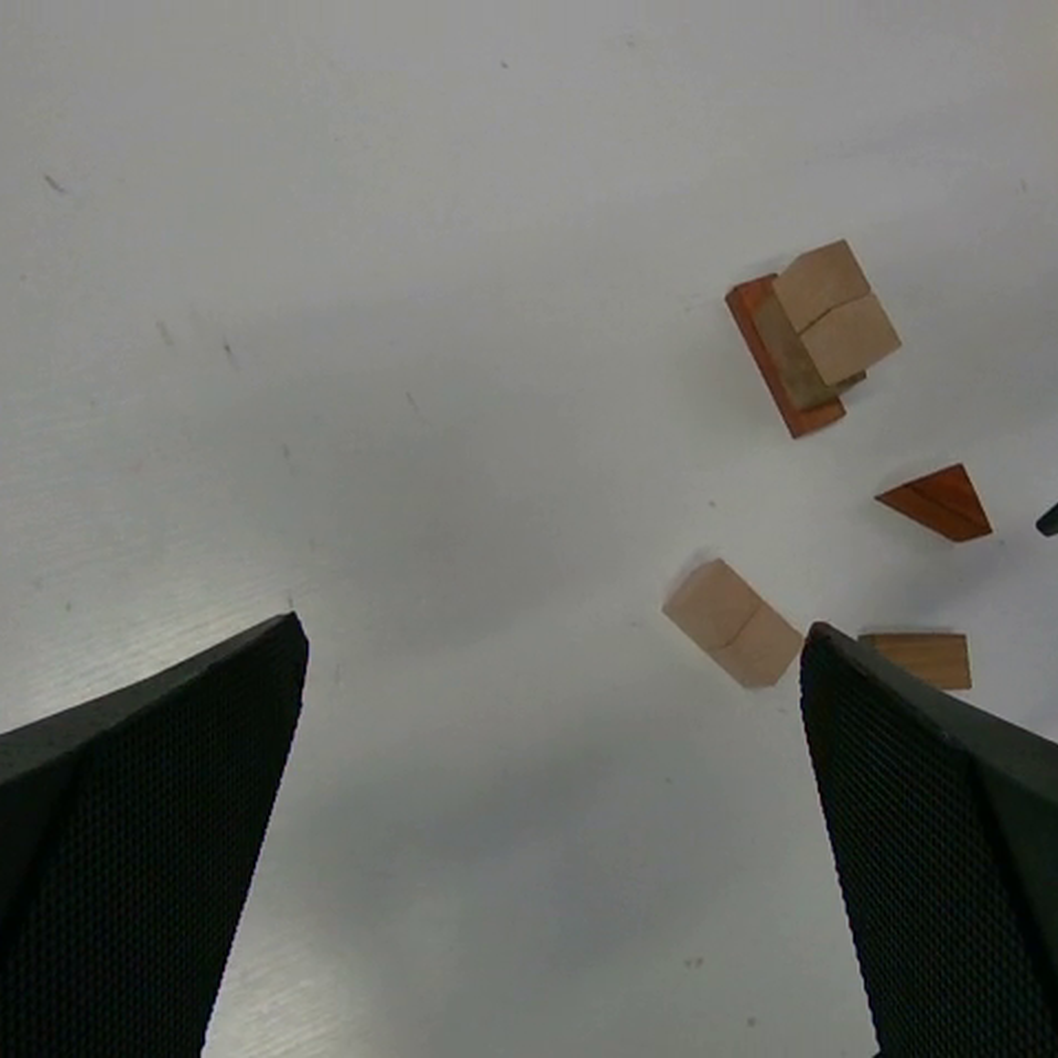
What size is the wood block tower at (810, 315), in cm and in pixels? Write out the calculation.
Real size ≈ 6.5 cm
Endpoints: (787, 269), (846, 388)
Size in the image = √((846 − 787)² + (388 − 269)²) = 133 px
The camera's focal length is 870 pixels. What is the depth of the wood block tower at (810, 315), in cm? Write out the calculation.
Distance from the camera = focal length × real size / size in the image = 870 × 6.5 / 133 = 42.5 cm
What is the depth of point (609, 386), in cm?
45.3
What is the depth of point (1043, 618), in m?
0.500
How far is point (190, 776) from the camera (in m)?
0.108
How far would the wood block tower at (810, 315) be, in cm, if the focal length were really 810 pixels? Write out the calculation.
Distance from the camera = focal length × real size / size in the image = 810 × 6.5 / 133 = 39.6 cm
